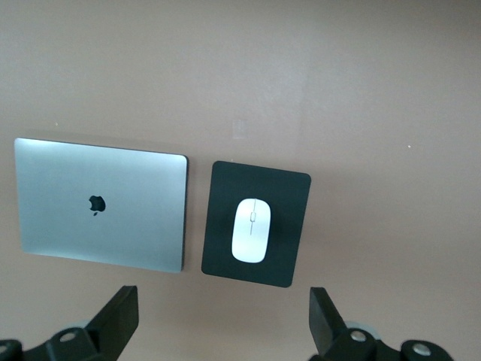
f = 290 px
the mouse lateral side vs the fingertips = right
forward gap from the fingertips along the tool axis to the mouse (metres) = 0.311
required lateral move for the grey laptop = left
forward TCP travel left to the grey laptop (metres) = 0.341
